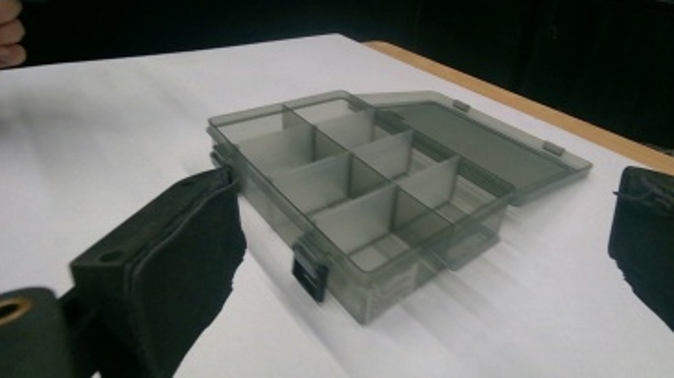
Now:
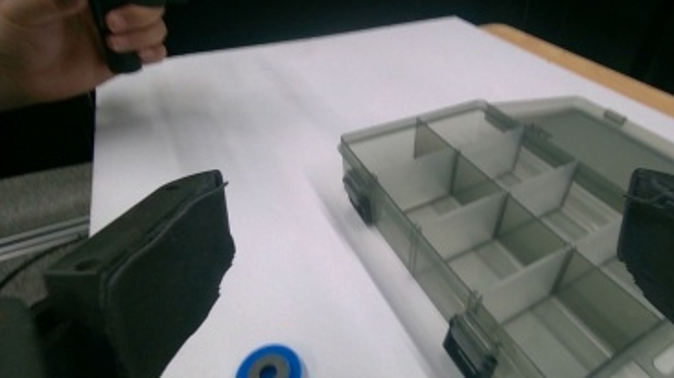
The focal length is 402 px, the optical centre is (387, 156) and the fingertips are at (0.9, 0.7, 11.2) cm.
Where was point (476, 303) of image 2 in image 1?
[313, 228]
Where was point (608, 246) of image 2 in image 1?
[435, 191]
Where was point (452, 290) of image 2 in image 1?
[296, 224]
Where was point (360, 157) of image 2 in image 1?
[226, 135]
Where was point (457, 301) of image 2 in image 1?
[299, 231]
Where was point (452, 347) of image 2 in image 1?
[298, 272]
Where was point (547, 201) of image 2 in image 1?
[395, 166]
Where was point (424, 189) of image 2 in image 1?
[288, 160]
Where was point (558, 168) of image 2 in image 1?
[396, 135]
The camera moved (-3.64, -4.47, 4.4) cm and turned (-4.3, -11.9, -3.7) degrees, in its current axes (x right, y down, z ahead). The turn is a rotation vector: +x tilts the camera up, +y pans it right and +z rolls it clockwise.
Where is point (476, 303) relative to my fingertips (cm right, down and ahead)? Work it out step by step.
Same point in image 1: (313, 228)
Lens distortion: small
Corrected for the turn = (313, 228) rotated by (4.3, 11.9, 3.7) degrees = (394, 194)
Parallax in y = 194 − 303 = -109 px
Pixels from centre = 194 − 156 = 38 px
Depth = (focal length × move down − pixels from centre × move ahead) / parallax = (402 × (-4.47) − 38 × 4.4) / (-109) = (-1796.94 − 167.2) / (-109) = -1964.14 / (-109) = 18.0 cm
Right of the camera = (x − centre x) × depth / focal length = (476 − 387) × 18.0 / 402 = 4.0 cm
Down from the camera = (y − centre y) × depth / focal length = (303 − 156) × 18.0 / 402 = 6.6 cm
From the fingertips = (right, down, depth) − fingertips = (4.0, 6.6, 18.0) − (0.9, 0.7, 11.2) = (3.1, 5.9, 6.8) cm
Between the fingers? no
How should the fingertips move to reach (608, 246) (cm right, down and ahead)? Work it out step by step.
Same point in image 1: (435, 191)
Lens distortion: small
Corrected for the turn = (435, 191) rotated by (4.3, 11.9, 3.7) degrees = (521, 168)
Parallax in x = 521 − 608 = -87 px
Pixels from centre = 521 − 387 = 134 px
Depth = (focal length × move right − pixels from centre × move ahead) / parallax = (402 × (-3.64) − 134 × 4.4) / (-87) = (-1463.28 − 589.6) / (-87) = -2052.88 / (-87) = 23.6 cm
Right of the camera = (x − centre x) × depth / focal length = (608 − 387) × 23.6 / 402 = 13.0 cm
Down from the camera = (y − centre y) × depth / focal length = (246 − 156) × 23.6 / 402 = 5.3 cm
From the fingertips = (right, down, depth) − fingertips = (13.0, 5.3, 23.6) − (0.9, 0.7, 11.2) = (12.1, 4.6, 12.4) cm
Between the fingers? no
